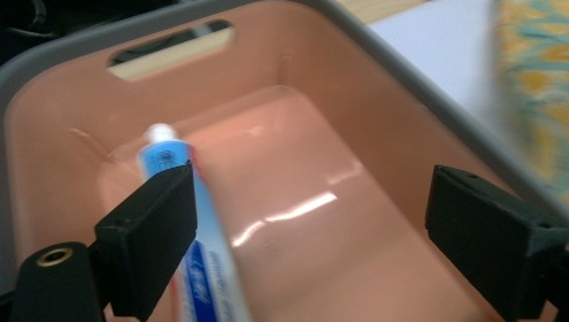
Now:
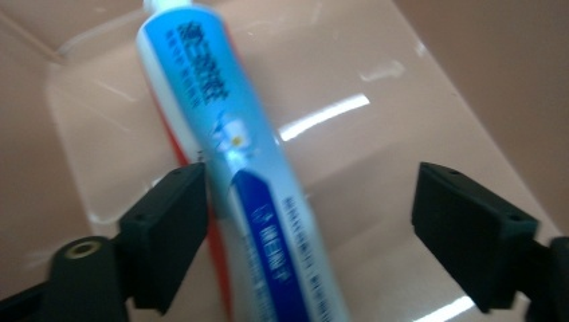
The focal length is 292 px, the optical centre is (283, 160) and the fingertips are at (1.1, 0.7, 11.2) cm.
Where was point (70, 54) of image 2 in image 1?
[117, 156]
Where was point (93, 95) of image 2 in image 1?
[129, 182]
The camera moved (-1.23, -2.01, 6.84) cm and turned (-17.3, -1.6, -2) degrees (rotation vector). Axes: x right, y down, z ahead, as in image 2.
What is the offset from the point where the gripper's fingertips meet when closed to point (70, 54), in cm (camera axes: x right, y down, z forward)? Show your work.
Match in image 1: (117, 156)
Lens distortion: small
With the camera's turn undone = (117, 156) rotated by (17.3, 1.6, 2) degrees = (121, 59)
Disparity in x = 121 - 70 = 51 px
Pixels from centre = 121 - 283 = -162 px
Depth = (focal length × move right - pixels from centre × move ahead) / disparity = (292 × (-1.23) - (-162) × 6.84) / 51 = (-359.16 - (-1108.08)) / 51 = 748.92 / 51 = 14.7 cm
Right of the camera ≈ -10.9 cm
Down from the camera ≈ -5.4 cm
From the fingertips = (right, down, depth) - fingertips = (-10.9, -5.4, 14.7) - (1.1, 0.7, 11.2) = (-12.0, -6.1, 3.5) cm
Between the fingers? no
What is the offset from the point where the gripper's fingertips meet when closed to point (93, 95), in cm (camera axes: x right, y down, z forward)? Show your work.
Match in image 1: (129, 182)
Lens distortion: small
With the camera's turn undone = (129, 182) rotated by (17.3, 1.6, 2) degrees = (136, 88)
Disparity in x = 136 - 93 = 43 px
Pixels from centre = 136 - 283 = -147 px
Depth = (focal length × move right - pixels from centre × move ahead) / disparity = (292 × (-1.23) - (-147) × 6.84) / 43 = (-359.16 - (-1005.48)) / 43 = 646.32 / 43 = 15.0 cm
Right of the camera = (x - centre x) × depth / focal length = (93 - 283) × 15.0 / 292 = -9.8 cm
Down from the camera = (y - centre y) × depth / focal length = (95 - 160) × 15.0 / 292 = -3.3 cm
From the fingertips = (right, down, depth) - fingertips = (-9.8, -3.3, 15.0) - (1.1, 0.7, 11.2) = (-10.9, -4.0, 3.8) cm
Between the fingers? no
